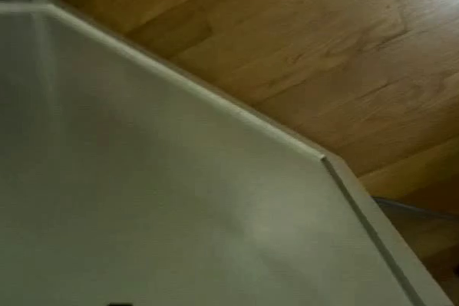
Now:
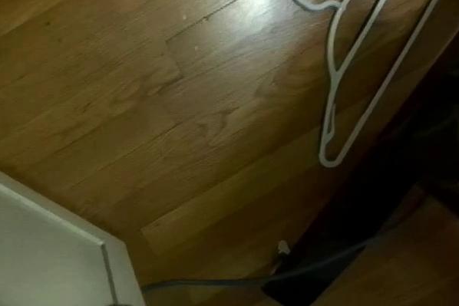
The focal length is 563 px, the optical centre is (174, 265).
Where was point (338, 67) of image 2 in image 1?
out of view
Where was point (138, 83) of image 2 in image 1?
[356, 37]
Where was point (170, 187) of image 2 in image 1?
[369, 149]
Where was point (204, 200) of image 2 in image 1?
[403, 167]
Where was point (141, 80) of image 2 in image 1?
[360, 33]
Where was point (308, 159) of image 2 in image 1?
out of view
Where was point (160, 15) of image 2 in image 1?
out of view
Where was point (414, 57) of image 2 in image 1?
out of view
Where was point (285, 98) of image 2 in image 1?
out of view
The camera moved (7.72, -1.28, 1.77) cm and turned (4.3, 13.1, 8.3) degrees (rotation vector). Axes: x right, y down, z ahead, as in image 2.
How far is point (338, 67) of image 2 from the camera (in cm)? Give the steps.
Same point in image 1: out of view, so can't triangulate
Depth by eye ≈ 88.6 cm
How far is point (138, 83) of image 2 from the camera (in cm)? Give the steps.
Same point in image 1: (356, 37)
Lens distortion: small
With the camera's turn undone = (356, 37) rotated by (-4.3, -13.1, -8.3) degrees = (190, 79)
Disparity in x = 190 - 138 = 52 px
Pixels from centre = 190 - 174 = 16 px
Depth = (focal length · move right - pixels from centre · move ahead) / disparity = (563 · 7.72 - 16 · 1.77) / 52 = (4346.36 - 28.32) / 52 = 4318.04 / 52 = 83.0 cm
